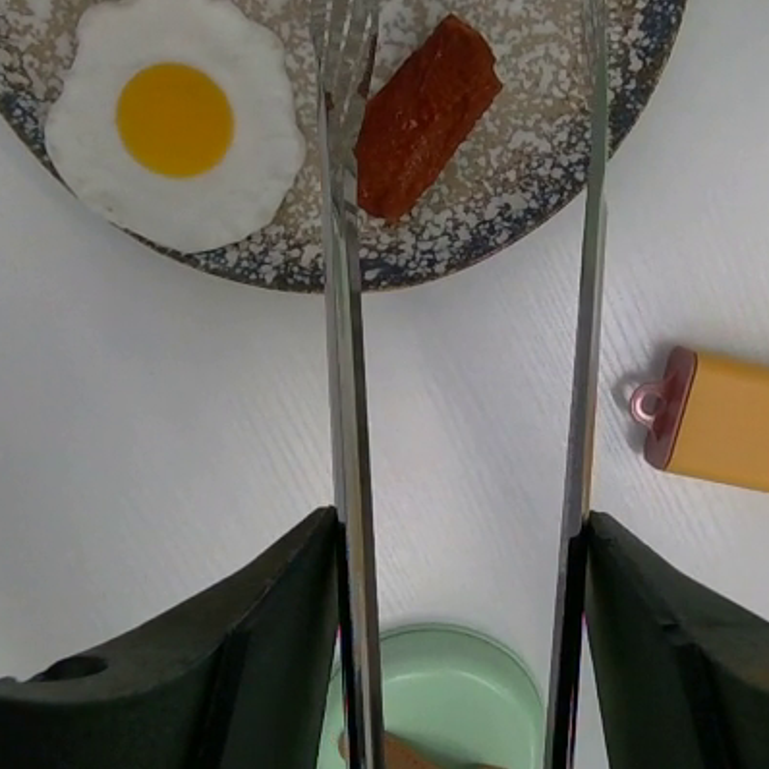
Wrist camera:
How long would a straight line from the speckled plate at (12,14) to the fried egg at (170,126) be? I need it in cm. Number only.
6.7
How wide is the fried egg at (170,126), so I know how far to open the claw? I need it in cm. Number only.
8.5
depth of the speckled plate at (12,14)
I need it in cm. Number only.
26.3
